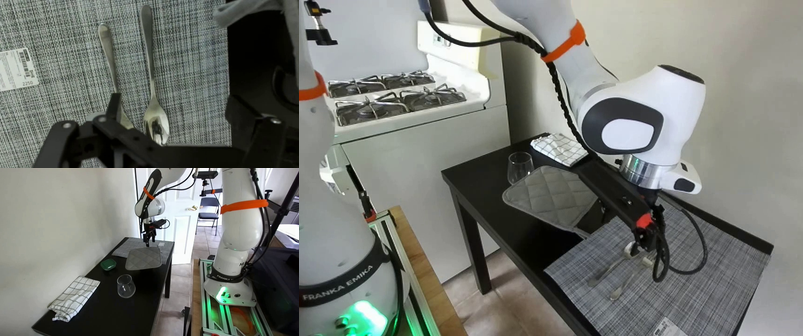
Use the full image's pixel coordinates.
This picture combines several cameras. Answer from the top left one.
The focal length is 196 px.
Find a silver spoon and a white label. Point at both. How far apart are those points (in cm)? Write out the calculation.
Silver spoon: pixel (151, 81), depth ≈ 23.8 cm
White label: pixel (7, 70), depth ≈ 22.5 cm
Offset in the image plane ≈ 16.8 cm
Depth offset = 23.8 - 22.5 = 1.3 cm
Straight-line distance = sqrt(offset in the image plane^2 + depth offset^2) = sqrt(16.8^2 + 1.3^2) = 16.9 cm
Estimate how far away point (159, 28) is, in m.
0.227
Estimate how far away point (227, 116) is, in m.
0.157
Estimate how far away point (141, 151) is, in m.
0.082
